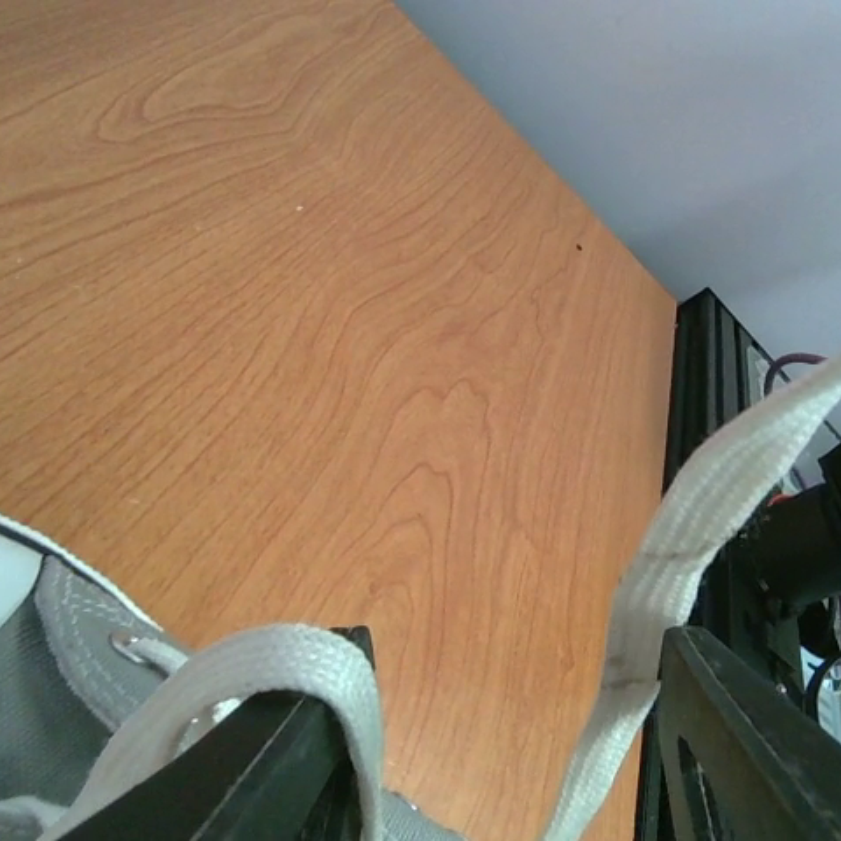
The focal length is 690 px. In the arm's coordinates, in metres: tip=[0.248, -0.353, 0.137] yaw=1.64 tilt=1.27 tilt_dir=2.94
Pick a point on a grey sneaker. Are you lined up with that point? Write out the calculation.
Grey sneaker: at (51, 675)
Where the gripper would land, going straight down: (173, 823)
Gap right in the picture: about -0.045 m
Gap up in the picture: about 0.009 m
Picture right, in the arm's axes = (cos(yaw), sin(yaw)) = (cos(1.64), sin(1.64)) = (-0.069, 0.998)
Picture up, in the arm's axes = (-sin(yaw), cos(yaw)) = (-0.998, -0.069)
Move = gap right * picture right + gap up * picture up = -0.045 * (-0.069, 0.998) + 0.009 * (-0.998, -0.069) = (-0.006, -0.046) m
New position = tip + move = (0.248, -0.353) + (-0.006, -0.046) = (0.242, -0.399) m
Length of the move = sqrt((-0.006)^2 + (-0.046)^2) = 0.046 m
Lined up (within 0.02 m)? 0.046 >= 0.02, so no
